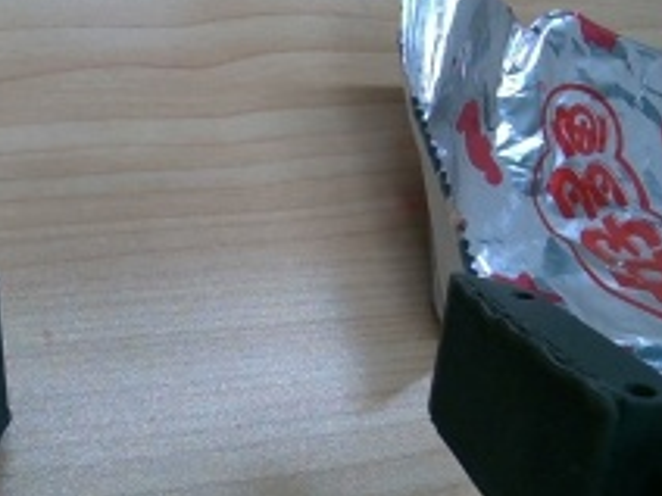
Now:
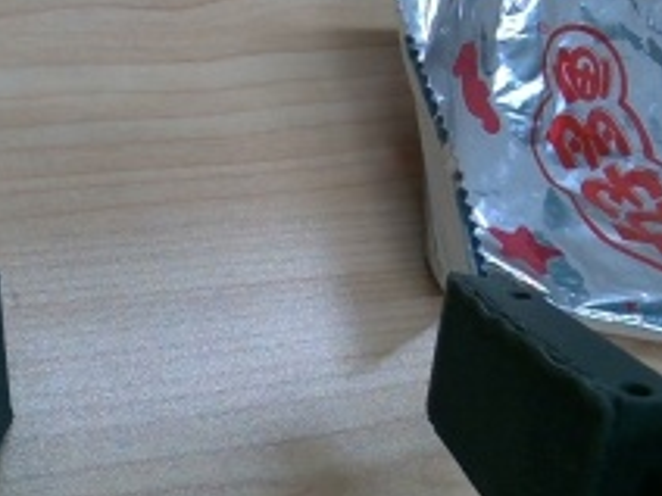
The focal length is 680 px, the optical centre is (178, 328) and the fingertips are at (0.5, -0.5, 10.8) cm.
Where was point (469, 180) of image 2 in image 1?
[473, 229]
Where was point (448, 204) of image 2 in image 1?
[451, 250]
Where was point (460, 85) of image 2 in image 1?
[463, 140]
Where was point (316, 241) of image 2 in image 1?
[328, 286]
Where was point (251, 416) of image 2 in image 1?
[267, 450]
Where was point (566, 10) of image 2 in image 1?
[563, 71]
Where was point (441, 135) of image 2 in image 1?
[445, 189]
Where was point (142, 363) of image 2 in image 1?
[164, 399]
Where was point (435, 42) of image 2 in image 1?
[439, 101]
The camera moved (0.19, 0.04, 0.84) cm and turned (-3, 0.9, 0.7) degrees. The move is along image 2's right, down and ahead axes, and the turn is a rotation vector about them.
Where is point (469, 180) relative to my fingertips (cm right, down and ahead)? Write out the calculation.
Match in image 1: (473, 229)
Lens distortion: small
Without the rotation = (473, 229) rotated by (3, -0.9, -0.7) degrees = (462, 190)
Shift in y = 190 − 180 = 10 px
Pixels from centre = 190 − 328 = -138 px
Depth = (focal length × move down − pixels from centre × move ahead) / shift = (680 × 0.04 − (-138) × 0.84) / 10 = (27.2 − (-115.92)) / 10 = 143.12 / 10 = 14.3 cm
Right of the camera = (x − centre x) × depth / focal length = (469 − 178) × 14.3 / 680 = 6.1 cm
Down from the camera = (y − centre y) × depth / focal length = (180 − 328) × 14.3 / 680 = -3.1 cm
From the fingertips = (right, down, depth) − fingertips = (6.1, -3.1, 14.3) − (0.5, -0.5, 10.8) = (5.6, -2.6, 3.5) cm
Between the fingers? no
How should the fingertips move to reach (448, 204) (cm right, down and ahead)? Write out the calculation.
Match in image 1: (451, 250)
Lens distortion: small
Without the rotation = (451, 250) rotated by (3, -0.9, -0.7) degrees = (439, 211)
Shift in x = 439 − 448 = -9 px, too small to triangulate
Depth ≈ 12.2 cm
Right of the camera = (x − centre x) × depth / focal length = (448 − 178) × 12.2 / 680 = 4.8 cm
Down from the camera = (y − centre y) × depth / focal length = (204 − 328) × 12.2 / 680 = -2.2 cm
From the fingertips = (right, down, depth) − fingertips = (4.8, -2.2, 12.2) − (0.5, -0.5, 10.8) = (4.3, -1.7, 1.4) cm
Between the fingers? no
